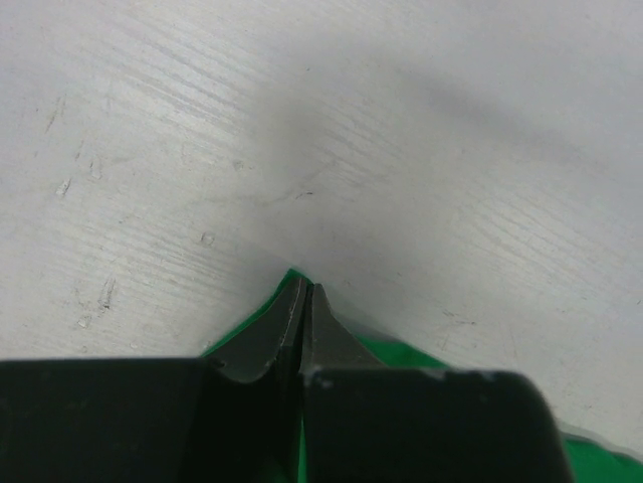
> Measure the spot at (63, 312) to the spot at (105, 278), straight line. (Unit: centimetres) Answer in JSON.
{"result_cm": 2.2}
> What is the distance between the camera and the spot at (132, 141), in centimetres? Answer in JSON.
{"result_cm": 13.5}
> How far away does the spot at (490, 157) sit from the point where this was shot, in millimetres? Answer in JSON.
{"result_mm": 148}
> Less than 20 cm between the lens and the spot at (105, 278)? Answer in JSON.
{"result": true}
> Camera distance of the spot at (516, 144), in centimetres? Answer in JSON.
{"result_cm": 14.8}
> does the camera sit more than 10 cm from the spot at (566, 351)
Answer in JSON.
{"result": true}
